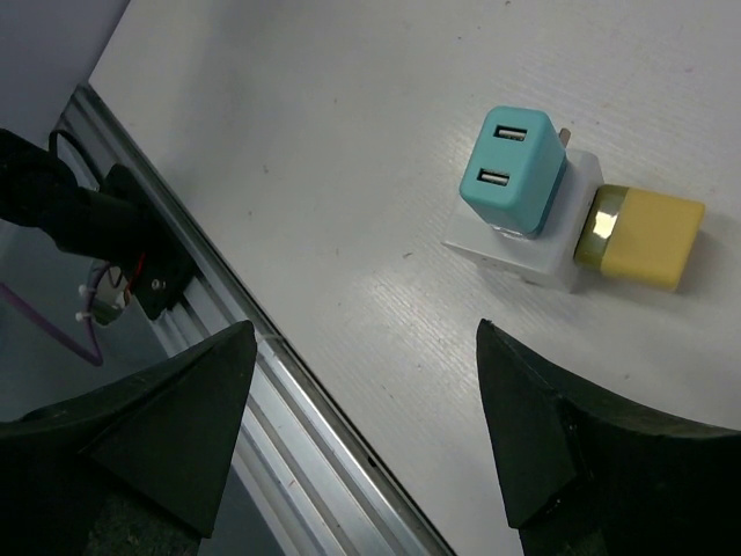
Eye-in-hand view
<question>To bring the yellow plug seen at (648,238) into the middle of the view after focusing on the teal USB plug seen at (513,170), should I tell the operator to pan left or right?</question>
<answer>right</answer>
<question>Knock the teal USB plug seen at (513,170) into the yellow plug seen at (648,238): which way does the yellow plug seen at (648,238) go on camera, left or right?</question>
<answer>right</answer>
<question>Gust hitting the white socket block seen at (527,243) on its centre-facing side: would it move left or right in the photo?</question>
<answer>right</answer>
